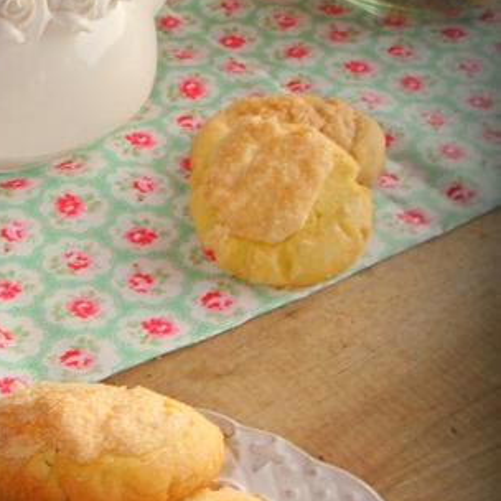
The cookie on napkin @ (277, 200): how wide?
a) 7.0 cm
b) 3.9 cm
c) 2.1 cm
a
